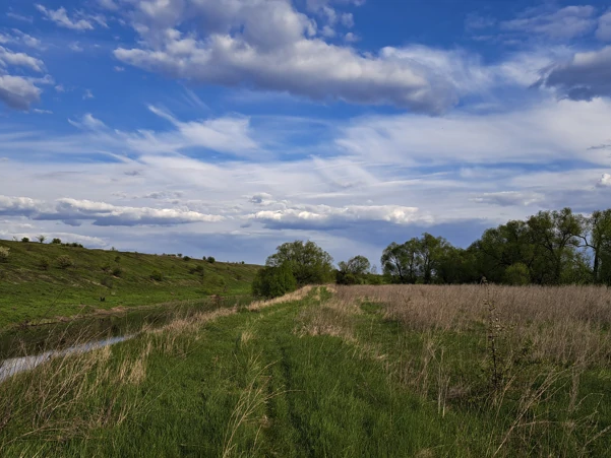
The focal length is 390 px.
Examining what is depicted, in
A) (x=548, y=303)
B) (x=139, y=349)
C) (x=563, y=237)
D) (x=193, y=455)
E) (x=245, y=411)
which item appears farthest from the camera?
(x=563, y=237)

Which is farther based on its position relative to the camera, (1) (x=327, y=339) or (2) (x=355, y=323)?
(2) (x=355, y=323)

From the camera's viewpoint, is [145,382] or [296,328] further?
[296,328]

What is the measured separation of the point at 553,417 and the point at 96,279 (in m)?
65.2

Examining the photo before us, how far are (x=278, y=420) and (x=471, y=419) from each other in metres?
3.18

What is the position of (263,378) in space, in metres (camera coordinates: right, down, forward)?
(-0.99, 3.47, 8.92)

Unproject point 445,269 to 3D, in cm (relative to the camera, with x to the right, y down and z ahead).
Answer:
(2735, 808, 7885)

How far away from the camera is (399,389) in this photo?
7.85 meters

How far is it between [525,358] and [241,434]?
249 inches

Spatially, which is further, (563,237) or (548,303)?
(563,237)

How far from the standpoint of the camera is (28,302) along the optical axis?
36.4m

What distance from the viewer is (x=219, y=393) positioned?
7616 millimetres

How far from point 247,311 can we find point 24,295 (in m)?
29.7

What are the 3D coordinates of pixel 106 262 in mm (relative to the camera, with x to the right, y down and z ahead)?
(-39812, 6739, 74380)

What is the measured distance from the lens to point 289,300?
35.2m

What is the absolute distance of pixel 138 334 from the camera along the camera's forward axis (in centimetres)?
1614

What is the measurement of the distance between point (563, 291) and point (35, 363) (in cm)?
2477

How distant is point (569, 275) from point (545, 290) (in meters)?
28.0

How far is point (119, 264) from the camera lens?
250ft

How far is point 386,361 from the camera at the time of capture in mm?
10268

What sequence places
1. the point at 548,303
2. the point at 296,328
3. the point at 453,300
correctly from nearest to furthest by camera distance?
the point at 296,328, the point at 548,303, the point at 453,300

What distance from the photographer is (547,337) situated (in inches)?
428

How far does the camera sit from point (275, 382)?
8609mm
